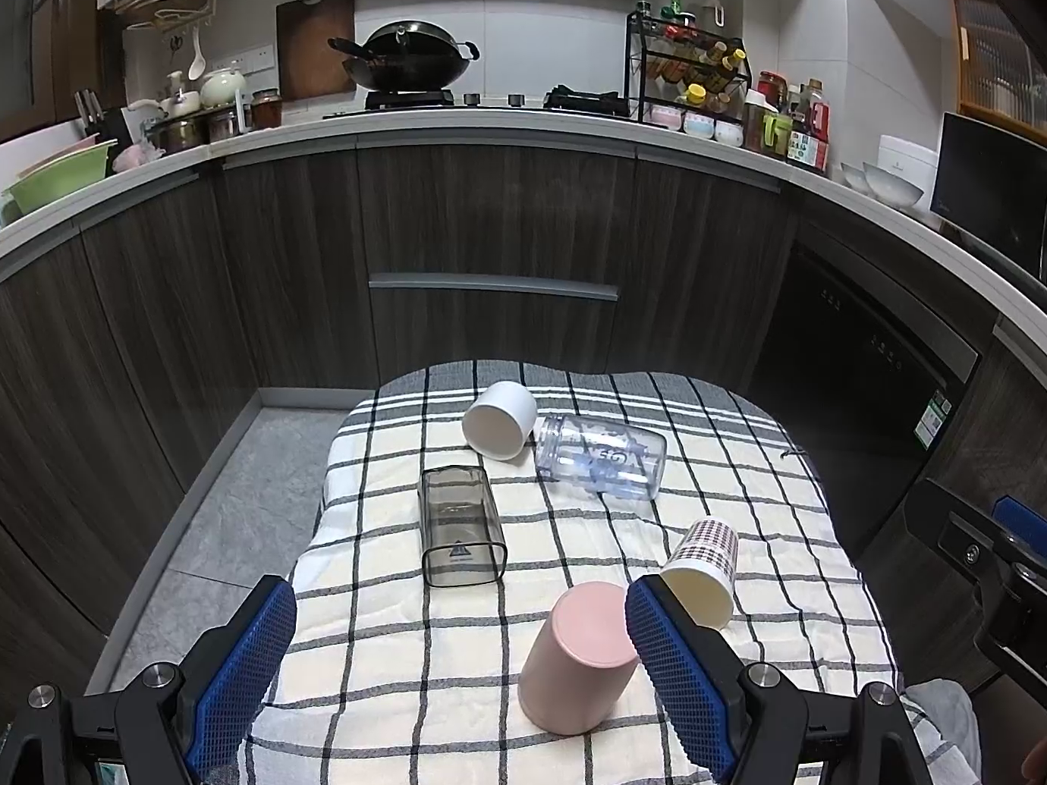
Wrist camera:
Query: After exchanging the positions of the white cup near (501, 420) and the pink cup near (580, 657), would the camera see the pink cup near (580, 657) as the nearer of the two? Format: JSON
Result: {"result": "no"}
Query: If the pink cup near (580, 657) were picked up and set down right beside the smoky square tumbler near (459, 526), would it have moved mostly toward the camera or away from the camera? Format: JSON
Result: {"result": "away from the camera"}
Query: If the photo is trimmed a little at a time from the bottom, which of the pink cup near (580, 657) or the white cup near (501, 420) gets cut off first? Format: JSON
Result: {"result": "the pink cup"}
